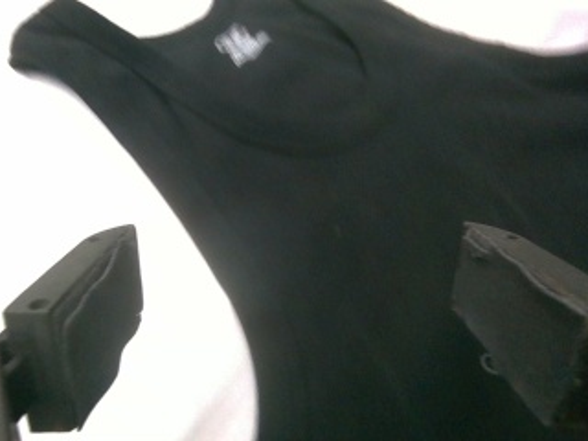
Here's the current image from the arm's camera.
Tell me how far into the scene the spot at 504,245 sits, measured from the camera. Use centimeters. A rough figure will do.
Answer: 8 centimeters.
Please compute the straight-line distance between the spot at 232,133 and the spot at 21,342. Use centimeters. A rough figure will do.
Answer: 15 centimeters.
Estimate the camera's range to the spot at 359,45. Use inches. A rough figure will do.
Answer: 10 inches.
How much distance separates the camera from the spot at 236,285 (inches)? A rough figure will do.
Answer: 6 inches.
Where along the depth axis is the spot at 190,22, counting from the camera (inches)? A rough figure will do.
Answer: 10 inches.
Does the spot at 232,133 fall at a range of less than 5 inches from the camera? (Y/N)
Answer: N.
